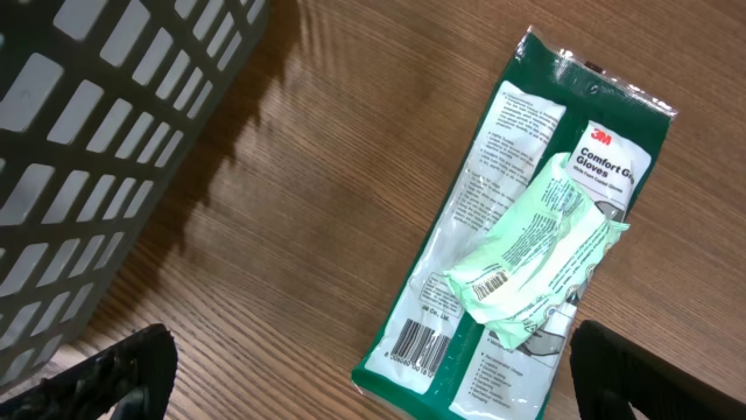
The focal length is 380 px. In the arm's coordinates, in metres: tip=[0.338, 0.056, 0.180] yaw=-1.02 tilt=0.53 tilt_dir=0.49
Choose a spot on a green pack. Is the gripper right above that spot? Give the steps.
Green pack: at (438, 368)
Spot straight below the gripper: (364, 274)
Error right in the picture ≈ 0.053 m
Error up in the picture ≈ -0.064 m
Picture right, in the arm's axes = (cos(yaw), sin(yaw)) = (cos(-1.02), sin(-1.02)) = (0.523, -0.852)
Picture up, in the arm's axes = (-sin(yaw), cos(yaw)) = (0.852, 0.523)
Move = error right × picture right + error up × picture up = 0.053 × (0.523, -0.852) + (-0.064) × (0.852, 0.523) = (-0.027, -0.079) m
Target = tip + move = (0.338, 0.056) + (-0.027, -0.079) = (0.311, -0.023) m
Length of the move = √((-0.027)² + (-0.079)²) = 0.083 m
Lined up (within 0.02 m)? 0.083 ≥ 0.02, so no
